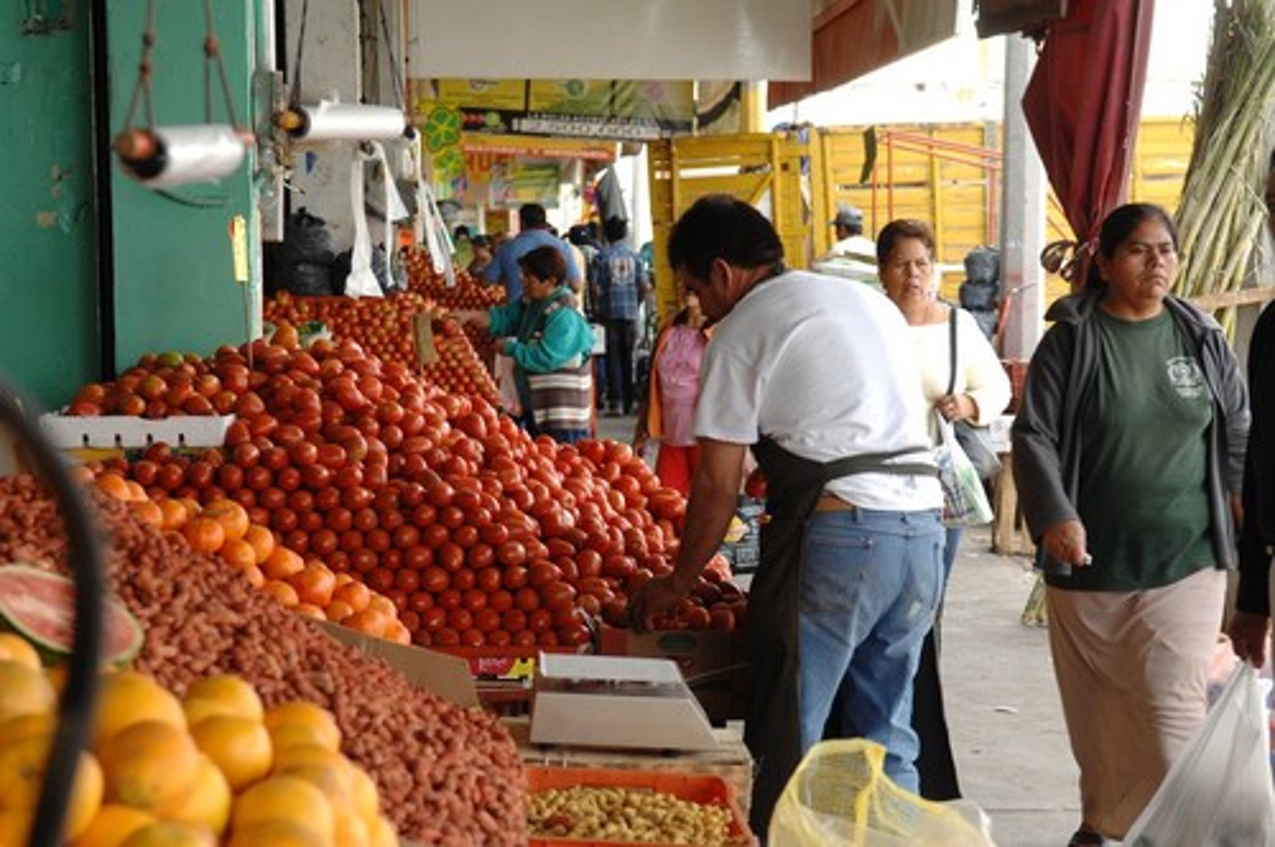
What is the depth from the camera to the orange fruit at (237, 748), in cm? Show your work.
Opposite edges: (213, 715), (257, 780)
Actual size across the view ≈ 9.6 cm
Size in the image = √((257 - 213)² + (780 - 715)²) = 78 px
Focal length ≈ 1760 px
Distance from the camera = focal length × actual size / size in the image = 1760 × 9.6 / 78 = 216.6 cm
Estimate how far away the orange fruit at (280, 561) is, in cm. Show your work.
Opposite edges: (294, 551), (271, 578)
Actual size across the view ≈ 8.3 cm
Size in the image = √((294 - 271)² + (578 - 551)²) = 35 px
Distance from the camera = focal length × actual size / size in the image = 1760 × 8.3 / 35 = 417.4 cm
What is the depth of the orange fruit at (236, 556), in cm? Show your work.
Opposite edges: (219, 554), (256, 554)
Actual size across the view ≈ 8.5 cm
Size in the image = 256 - 219 = 37 px
Distance from the camera = focal length × actual size / size in the image = 1760 × 8.5 / 37 = 404.3 cm
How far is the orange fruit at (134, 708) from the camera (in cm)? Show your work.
Opposite edges: (94, 720), (186, 720)
Actual size across the view ≈ 10.7 cm
Size in the image = 186 - 94 = 92 px
Distance from the camera = focal length × actual size / size in the image = 1760 × 10.7 / 92 = 204.7 cm
